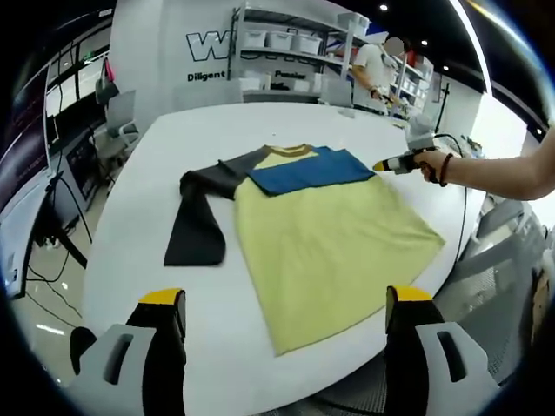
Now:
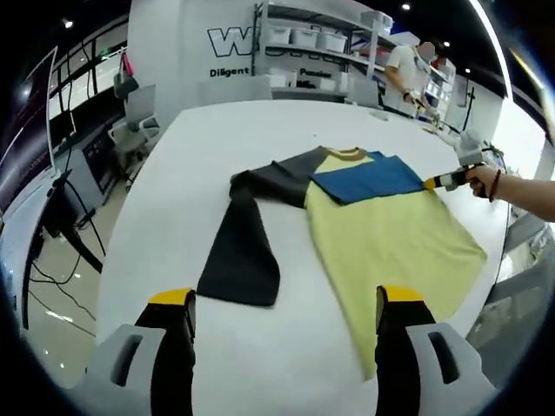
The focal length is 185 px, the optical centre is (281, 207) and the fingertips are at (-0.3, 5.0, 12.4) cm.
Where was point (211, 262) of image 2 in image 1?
[170, 247]
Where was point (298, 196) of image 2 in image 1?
[231, 190]
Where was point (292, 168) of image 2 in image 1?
[235, 166]
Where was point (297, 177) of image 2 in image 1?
[237, 174]
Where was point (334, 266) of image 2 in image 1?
[253, 254]
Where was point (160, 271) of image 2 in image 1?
[131, 263]
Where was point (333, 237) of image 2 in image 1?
[256, 226]
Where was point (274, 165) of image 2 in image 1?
[220, 165]
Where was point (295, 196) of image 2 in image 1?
[229, 190]
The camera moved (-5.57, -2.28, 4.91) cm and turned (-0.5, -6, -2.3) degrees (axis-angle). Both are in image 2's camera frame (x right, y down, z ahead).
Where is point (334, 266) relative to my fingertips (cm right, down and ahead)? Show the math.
Same point in image 1: (253, 254)
Lens distortion: too large to triangulate
Depth ≈ 20.8 cm
Right of the camera ≈ 6.3 cm
Down from the camera ≈ 7.1 cm
Offset = (right, down, depth) - fingertips = (6.3, 7.1, 20.8) - (-0.3, 5.0, 12.4) = (6.6, 2.1, 8.4) cm
Between the fingers? no
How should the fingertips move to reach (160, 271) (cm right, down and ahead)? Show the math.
Same point in image 1: (131, 263)
Lens distortion: too large to triangulate
Depth ≈ 18.5 cm
Right of the camera ≈ -15.2 cm
Down from the camera ≈ 8.0 cm
Offset = (right, down, depth) - fingertips = (-15.2, 8.0, 18.5) - (-0.3, 5.0, 12.4) = (-14.9, 3.0, 6.1) cm
Between the fingers? no
